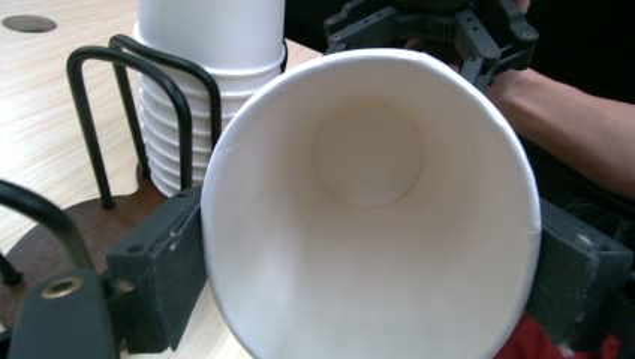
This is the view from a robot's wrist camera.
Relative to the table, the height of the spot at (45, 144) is 0 mm.
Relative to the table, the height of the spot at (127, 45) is 125 mm.
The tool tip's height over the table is 136 mm.
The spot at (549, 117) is 117 mm above the table.
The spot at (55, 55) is 0 mm above the table.
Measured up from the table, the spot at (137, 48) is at 127 mm.
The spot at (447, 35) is 163 mm above the table.
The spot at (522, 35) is 181 mm above the table.
